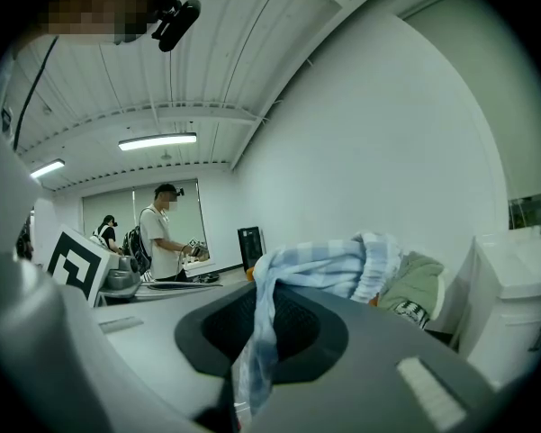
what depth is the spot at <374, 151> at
32.3 inches
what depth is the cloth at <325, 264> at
3.8 inches
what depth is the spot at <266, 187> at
90.7 inches
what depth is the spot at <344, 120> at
37.8 inches
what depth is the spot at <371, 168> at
34.5 inches
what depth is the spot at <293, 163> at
64.1 inches
